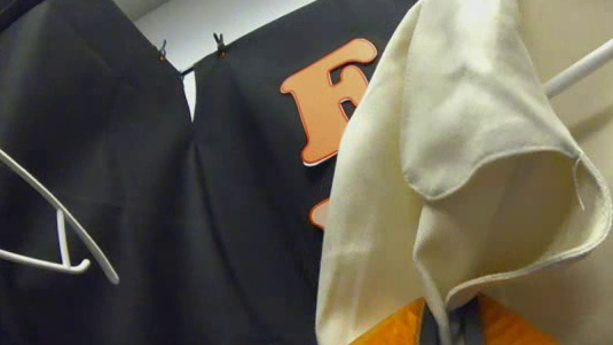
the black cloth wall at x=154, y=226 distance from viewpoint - 84cm.
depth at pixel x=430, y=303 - 12cm.
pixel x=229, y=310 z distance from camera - 85cm.
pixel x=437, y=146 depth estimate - 12cm.
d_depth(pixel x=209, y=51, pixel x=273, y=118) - 35cm.
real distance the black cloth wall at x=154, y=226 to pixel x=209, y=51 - 83cm.
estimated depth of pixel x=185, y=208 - 96cm.
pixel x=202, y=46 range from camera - 144cm.
